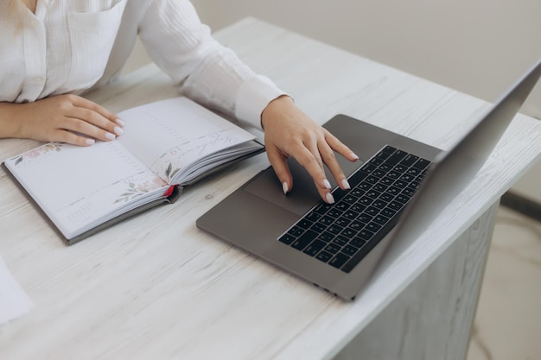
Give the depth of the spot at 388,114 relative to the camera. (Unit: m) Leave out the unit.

1.69

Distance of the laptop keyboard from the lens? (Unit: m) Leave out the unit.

1.46

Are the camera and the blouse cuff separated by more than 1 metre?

yes

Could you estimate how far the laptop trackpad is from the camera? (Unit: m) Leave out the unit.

1.51

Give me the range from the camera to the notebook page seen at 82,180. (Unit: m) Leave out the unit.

1.52

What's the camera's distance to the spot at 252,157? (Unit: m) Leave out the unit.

1.62

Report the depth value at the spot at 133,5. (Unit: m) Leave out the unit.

1.73

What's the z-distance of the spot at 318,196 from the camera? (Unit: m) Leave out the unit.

1.50

